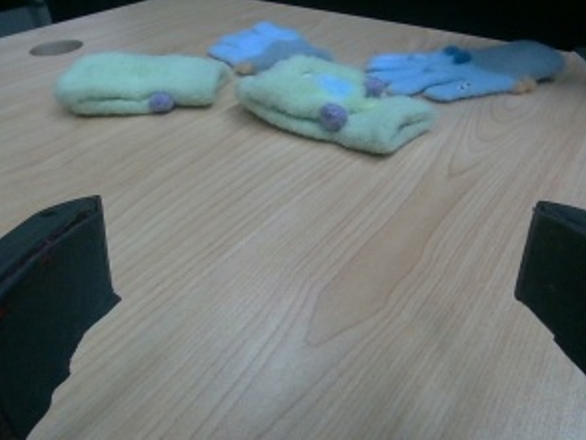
> If the blue mitten located at 457,74 had been mistakenly moved to exactly where the green mitten located at 311,96 is, which way would it need to go back in the image, left or right?
right
> If I poke the left side of the blue mitten located at 457,74, as seen in the image, does it move closer to the green mitten located at 311,96?
no
